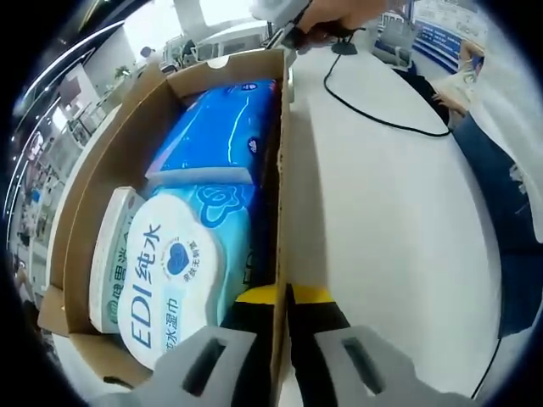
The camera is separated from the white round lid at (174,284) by 6.9 cm.
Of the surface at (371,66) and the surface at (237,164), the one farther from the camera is the surface at (371,66).
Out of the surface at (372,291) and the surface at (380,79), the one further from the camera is the surface at (380,79).
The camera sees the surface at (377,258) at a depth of 12.6 cm.
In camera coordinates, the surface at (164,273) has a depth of 7.2 cm.
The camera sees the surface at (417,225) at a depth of 13.4 cm.
